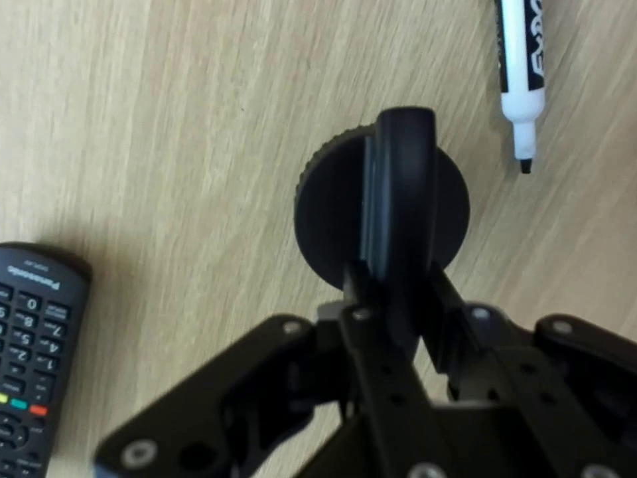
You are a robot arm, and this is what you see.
In this picture, how far from the camera is point <515, 96>?
Approximately 8.3 inches

how about point <310, 56>, is it farther than 12 inches from the camera
No

depth of point <302, 132>
Approximately 9.3 inches

I want to know how far point <67, 238> is from the camera.
Approximately 10.2 inches

Tell me the distance from the camera to point <66, 200>.
Approximately 9.9 inches

Calculate the distance from point <302, 132> to point <515, 96>.
Approximately 3.8 inches

Tell me the distance from the viewpoint to point <350, 224>.
Approximately 7.7 inches

Depth reading at point <108, 345>?
Approximately 11.0 inches

